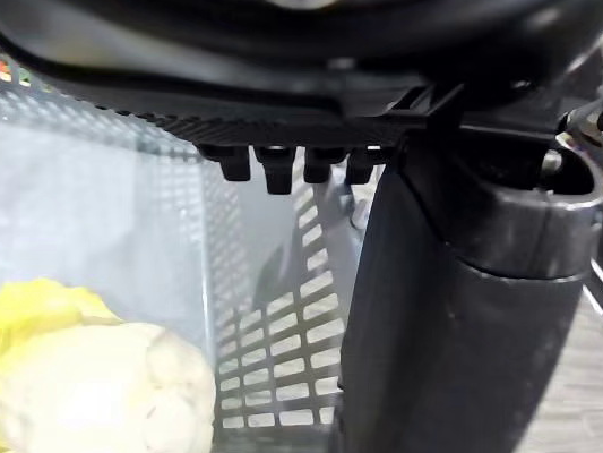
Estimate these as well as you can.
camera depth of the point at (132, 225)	30.6 cm
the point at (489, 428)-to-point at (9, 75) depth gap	23.7 cm
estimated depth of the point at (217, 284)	29.1 cm
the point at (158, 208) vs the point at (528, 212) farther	the point at (158, 208)
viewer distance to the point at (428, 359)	4.9 cm
